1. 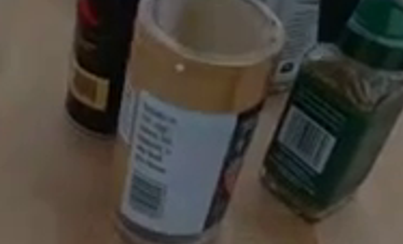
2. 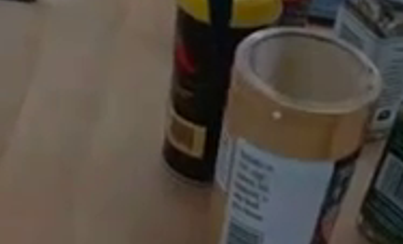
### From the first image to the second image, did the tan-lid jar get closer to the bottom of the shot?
yes

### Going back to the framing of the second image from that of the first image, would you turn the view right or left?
left

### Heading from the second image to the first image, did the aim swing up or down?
down

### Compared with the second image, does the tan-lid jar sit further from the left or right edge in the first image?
right

